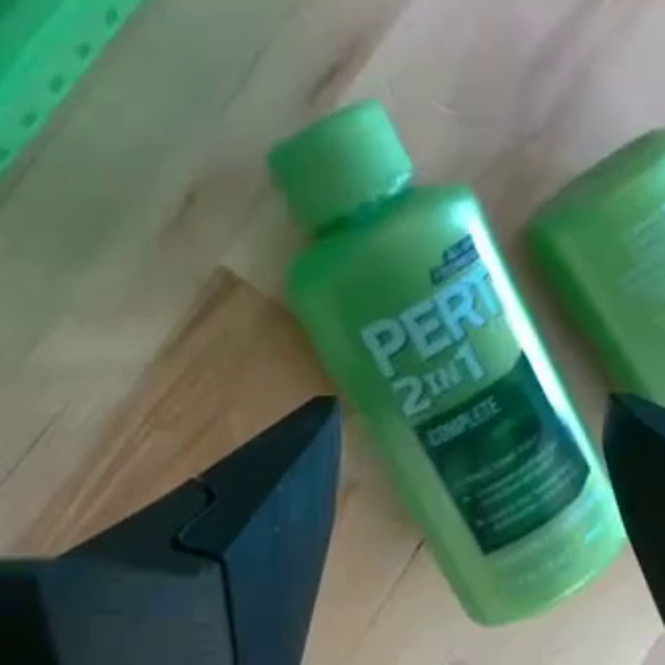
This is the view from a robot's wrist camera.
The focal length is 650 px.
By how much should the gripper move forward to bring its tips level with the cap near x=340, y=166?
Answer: Approx. 1.3 cm
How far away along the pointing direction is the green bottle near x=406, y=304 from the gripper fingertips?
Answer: Approx. 0.5 cm
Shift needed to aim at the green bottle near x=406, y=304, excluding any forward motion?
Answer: 1.3 cm left, 1.8 cm up
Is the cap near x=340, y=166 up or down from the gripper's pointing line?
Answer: Up
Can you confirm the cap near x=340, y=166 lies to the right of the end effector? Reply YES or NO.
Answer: NO
